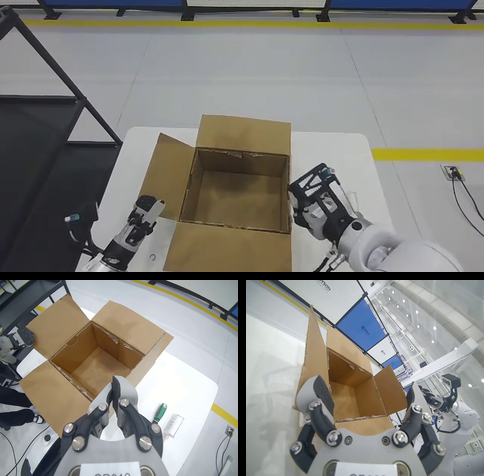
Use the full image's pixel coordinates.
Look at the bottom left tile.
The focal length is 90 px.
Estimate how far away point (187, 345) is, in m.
1.223
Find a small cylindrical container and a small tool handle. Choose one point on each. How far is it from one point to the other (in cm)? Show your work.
Small cylindrical container: pixel (173, 425), depth ≈ 35.9 cm
Small tool handle: pixel (160, 410), depth ≈ 38.3 cm
Offset across the image ≈ 6.9 cm
Depth offset = 38.3 − 35.9 = 2.4 cm
Total distance = √(offset across the image² + depth offset²) = √(6.9² + 2.4²) = 7.3 cm
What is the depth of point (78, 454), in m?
0.053
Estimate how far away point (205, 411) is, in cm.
39.7
